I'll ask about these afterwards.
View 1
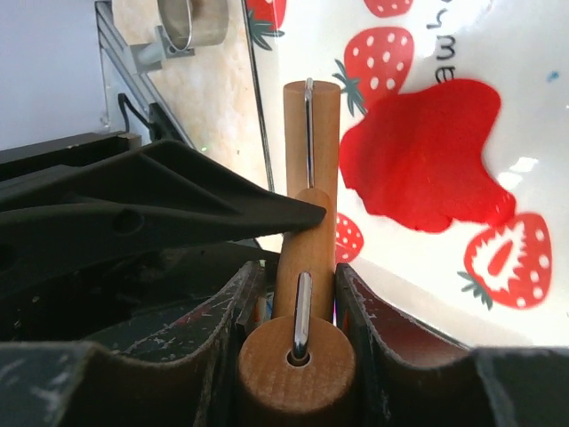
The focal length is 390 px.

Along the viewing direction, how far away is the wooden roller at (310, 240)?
16.0 centimeters
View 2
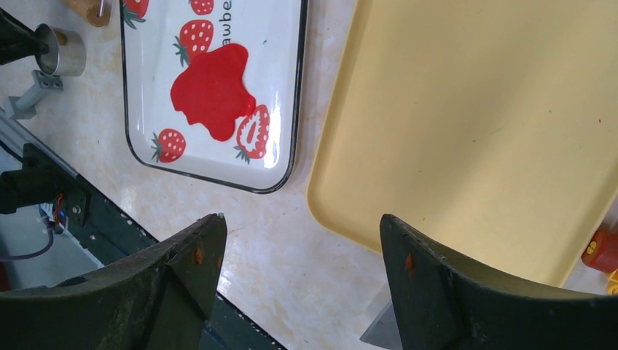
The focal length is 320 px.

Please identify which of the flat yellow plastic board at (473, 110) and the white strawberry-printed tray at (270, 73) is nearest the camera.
the flat yellow plastic board
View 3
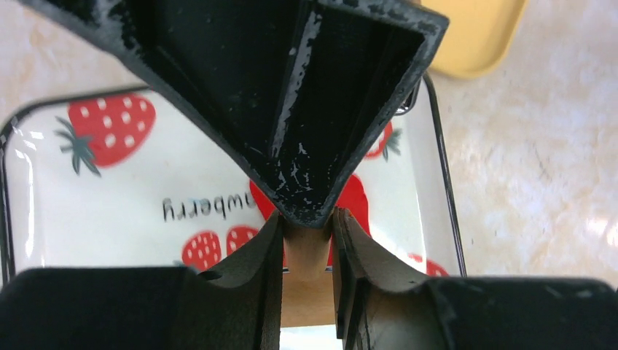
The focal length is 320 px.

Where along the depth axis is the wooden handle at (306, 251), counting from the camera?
14.0 centimeters
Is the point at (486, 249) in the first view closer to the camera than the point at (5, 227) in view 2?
yes
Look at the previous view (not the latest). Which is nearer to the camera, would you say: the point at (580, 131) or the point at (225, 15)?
the point at (580, 131)
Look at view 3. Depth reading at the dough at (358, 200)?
25.3 centimeters
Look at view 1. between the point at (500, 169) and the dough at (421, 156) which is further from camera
the dough at (421, 156)
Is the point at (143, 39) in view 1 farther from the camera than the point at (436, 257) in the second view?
yes
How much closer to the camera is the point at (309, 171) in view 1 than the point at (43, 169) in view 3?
8.6 centimeters
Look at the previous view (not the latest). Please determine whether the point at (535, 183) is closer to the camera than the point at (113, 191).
yes
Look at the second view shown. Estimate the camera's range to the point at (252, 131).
34.9 centimeters
